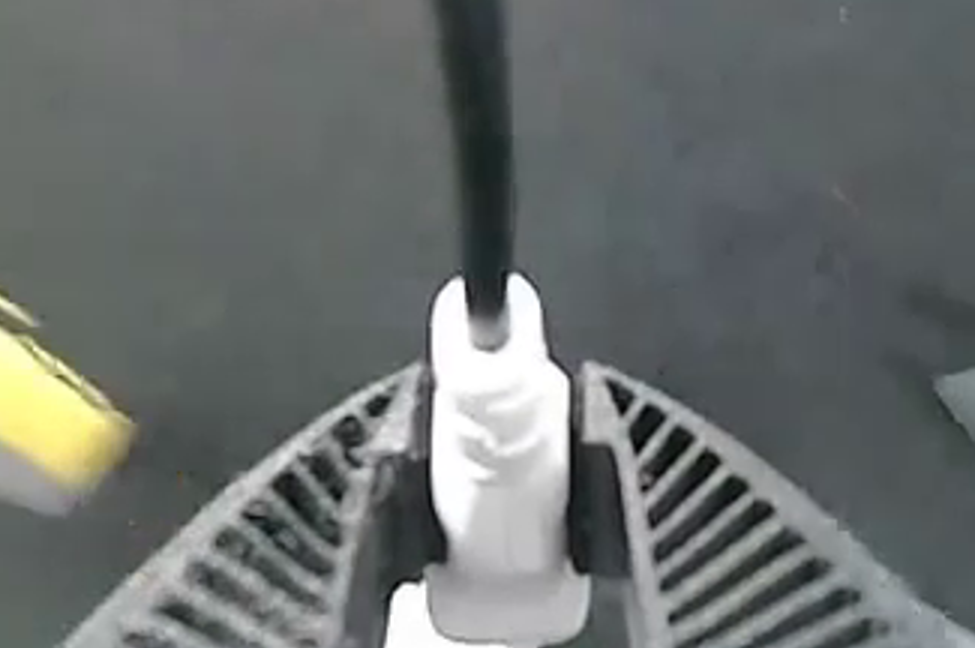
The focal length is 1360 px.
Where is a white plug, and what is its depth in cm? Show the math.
Location: (505, 589)
Edge pixels: (433, 462), (568, 462)
Apparent size = 568 − 433 = 135 px
Real size ≈ 1.2 cm
Depth = focal length × real size ÷ apparent size = 1360 × 1.2 ÷ 135 = 12.1 cm
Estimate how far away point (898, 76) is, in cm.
30.6
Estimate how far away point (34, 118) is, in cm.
31.1
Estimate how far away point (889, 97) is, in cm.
30.1
